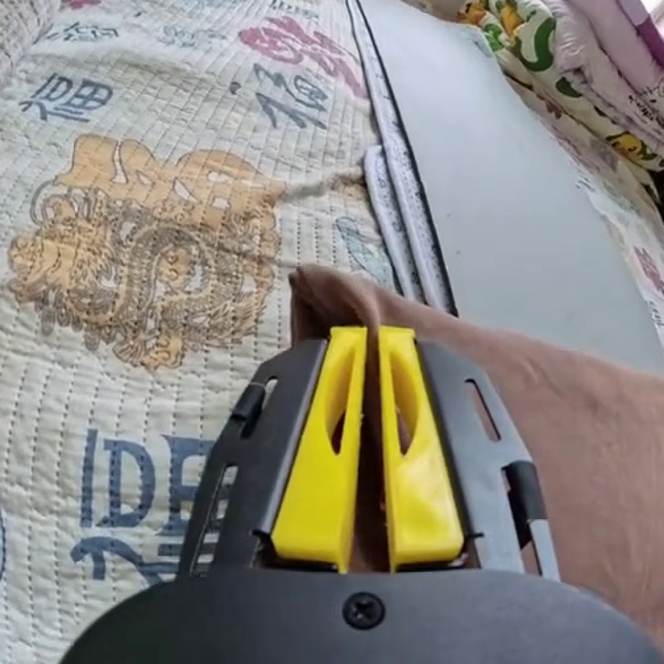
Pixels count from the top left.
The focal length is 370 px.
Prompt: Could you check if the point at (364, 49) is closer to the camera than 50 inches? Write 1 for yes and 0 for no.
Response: 1

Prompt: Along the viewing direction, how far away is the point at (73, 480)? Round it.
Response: 8 inches.

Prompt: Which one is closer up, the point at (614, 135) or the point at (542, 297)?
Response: The point at (542, 297).

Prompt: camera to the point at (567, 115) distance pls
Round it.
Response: 50 inches.

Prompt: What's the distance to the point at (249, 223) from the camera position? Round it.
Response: 14 inches.

